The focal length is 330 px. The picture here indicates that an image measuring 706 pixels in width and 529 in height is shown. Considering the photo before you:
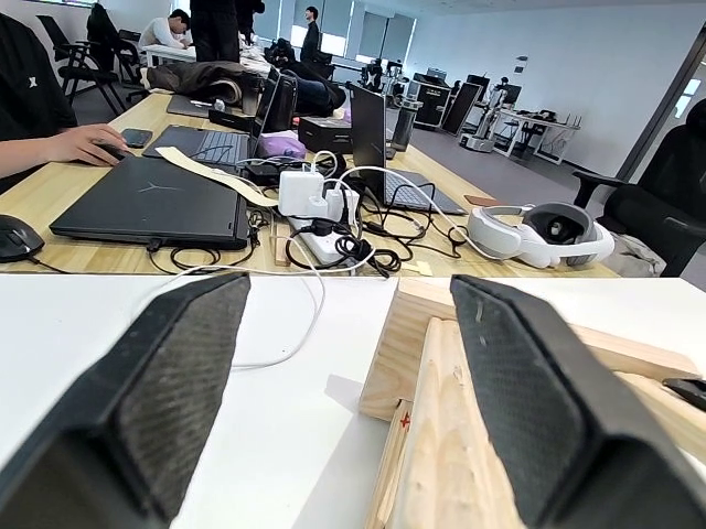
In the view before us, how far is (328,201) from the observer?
603mm

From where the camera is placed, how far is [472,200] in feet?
3.39

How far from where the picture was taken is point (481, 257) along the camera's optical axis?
0.69m

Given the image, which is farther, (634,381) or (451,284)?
(634,381)

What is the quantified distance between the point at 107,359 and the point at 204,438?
29 millimetres

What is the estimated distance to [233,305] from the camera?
8.8cm

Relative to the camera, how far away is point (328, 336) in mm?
417

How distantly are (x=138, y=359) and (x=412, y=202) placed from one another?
85.1cm

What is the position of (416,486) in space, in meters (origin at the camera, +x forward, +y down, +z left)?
(0.130, 0.083, -0.025)

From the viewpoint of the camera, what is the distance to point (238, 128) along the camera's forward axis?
1.24 m

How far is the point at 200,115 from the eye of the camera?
4.179 ft

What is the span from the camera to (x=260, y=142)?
96.5 centimetres

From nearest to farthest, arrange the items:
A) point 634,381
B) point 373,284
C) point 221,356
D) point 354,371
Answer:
1. point 221,356
2. point 634,381
3. point 354,371
4. point 373,284

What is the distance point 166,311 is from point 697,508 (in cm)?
8.6

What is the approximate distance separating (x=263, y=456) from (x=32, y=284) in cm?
35.4

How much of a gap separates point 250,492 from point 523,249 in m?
0.61

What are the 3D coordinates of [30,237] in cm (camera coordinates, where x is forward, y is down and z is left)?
(44.4, -4.6, 42.7)

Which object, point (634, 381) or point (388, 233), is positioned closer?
point (634, 381)

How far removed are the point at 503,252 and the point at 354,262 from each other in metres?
0.31

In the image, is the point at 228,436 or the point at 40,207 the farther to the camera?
the point at 40,207

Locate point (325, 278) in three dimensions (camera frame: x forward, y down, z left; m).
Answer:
(0.521, 0.009, 0.039)

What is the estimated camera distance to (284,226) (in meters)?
0.64

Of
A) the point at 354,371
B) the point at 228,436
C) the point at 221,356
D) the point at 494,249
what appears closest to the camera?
the point at 221,356
